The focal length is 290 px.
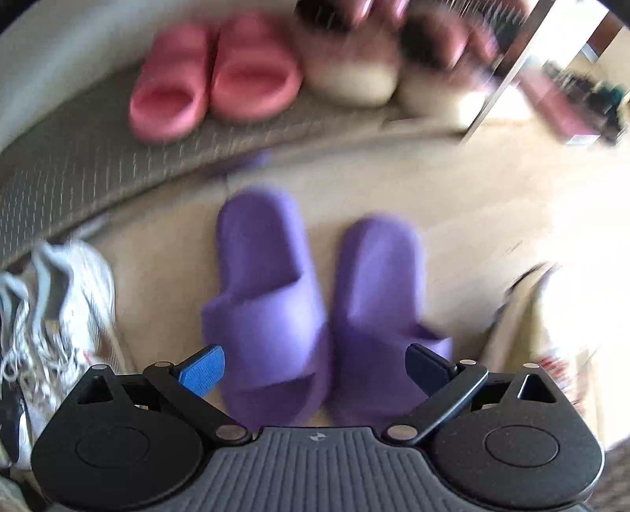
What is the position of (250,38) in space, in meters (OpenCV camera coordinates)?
(-0.089, -0.287, 0.265)

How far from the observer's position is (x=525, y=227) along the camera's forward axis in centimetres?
37.9

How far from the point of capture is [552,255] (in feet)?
1.212

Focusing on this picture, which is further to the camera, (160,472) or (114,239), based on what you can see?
(114,239)

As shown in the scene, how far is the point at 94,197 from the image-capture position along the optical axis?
25.4 centimetres

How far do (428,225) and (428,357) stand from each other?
0.934 ft

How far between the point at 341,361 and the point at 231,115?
292mm

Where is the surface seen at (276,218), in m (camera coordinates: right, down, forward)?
(-0.048, -0.055, 0.296)

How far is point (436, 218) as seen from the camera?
14.09 inches

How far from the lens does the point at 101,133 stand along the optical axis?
27.9 cm

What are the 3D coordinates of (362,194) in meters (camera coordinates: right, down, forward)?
(0.050, -0.096, 0.353)

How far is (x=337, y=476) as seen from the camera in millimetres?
42

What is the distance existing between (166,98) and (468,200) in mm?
423

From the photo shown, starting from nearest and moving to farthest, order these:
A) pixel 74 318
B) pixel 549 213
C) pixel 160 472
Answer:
pixel 160 472
pixel 74 318
pixel 549 213

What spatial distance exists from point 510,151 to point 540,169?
8.3cm

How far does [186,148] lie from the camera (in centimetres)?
28.4

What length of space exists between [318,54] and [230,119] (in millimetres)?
133

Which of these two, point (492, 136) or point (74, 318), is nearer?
point (74, 318)

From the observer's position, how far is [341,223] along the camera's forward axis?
0.337 metres

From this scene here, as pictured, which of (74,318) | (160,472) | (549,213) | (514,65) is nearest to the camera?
(160,472)

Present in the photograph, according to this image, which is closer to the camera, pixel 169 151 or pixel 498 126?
pixel 169 151

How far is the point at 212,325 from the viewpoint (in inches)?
8.82

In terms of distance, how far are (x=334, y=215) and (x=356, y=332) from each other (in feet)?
0.473
